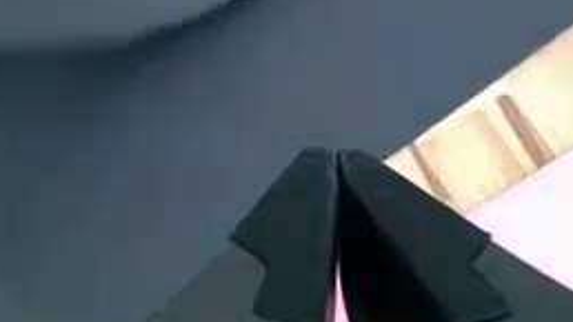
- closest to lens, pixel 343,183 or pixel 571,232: pixel 343,183
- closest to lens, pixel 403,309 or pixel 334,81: pixel 403,309
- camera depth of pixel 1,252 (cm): 25
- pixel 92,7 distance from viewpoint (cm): 27
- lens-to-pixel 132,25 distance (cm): 27
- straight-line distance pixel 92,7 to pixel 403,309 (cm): 23
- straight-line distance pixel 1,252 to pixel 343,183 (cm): 19
